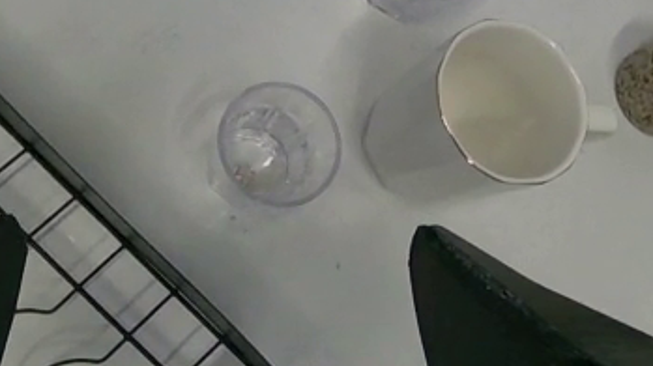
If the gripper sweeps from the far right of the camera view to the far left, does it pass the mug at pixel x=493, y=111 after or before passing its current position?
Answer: Before.
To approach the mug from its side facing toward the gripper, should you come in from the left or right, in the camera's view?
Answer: Left.
